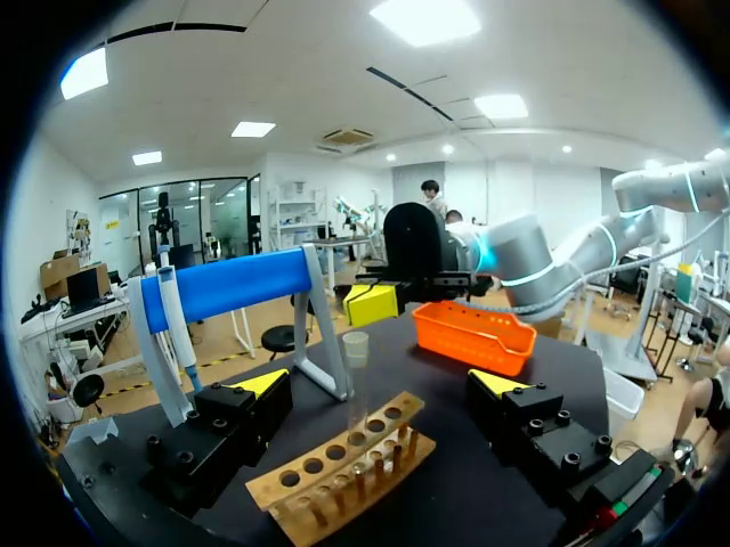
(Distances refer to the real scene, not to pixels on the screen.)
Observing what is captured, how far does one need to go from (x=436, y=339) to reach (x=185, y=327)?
497 millimetres

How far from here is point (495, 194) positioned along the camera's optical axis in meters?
4.570

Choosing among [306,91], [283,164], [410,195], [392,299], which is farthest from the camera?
[410,195]

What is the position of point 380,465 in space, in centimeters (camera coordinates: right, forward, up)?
(0.5, 21.8, -20.4)

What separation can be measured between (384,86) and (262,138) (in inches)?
97.03

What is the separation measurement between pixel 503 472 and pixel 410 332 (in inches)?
18.42

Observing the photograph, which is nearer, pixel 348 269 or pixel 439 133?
pixel 439 133

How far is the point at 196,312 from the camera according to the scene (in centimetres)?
24.7

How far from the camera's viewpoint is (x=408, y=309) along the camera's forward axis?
82.8 cm

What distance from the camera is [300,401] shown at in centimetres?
39.3

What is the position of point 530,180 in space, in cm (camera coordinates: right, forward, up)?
(307.6, 378.4, 207.8)

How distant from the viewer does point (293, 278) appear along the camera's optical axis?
357 millimetres

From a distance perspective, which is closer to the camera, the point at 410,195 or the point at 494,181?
the point at 494,181

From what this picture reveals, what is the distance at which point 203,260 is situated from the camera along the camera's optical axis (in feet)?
14.867

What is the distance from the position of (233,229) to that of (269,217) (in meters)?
1.378

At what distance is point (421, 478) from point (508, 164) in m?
5.343

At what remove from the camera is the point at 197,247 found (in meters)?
4.378

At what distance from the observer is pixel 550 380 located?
0.401 metres

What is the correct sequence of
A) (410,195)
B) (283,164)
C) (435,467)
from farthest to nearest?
(410,195) > (283,164) > (435,467)

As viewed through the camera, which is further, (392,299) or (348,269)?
(348,269)

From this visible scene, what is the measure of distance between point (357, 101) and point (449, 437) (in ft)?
11.019

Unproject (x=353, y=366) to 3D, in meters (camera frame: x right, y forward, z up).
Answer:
(-0.020, 0.197, -0.069)

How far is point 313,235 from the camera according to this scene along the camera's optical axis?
16.226 feet
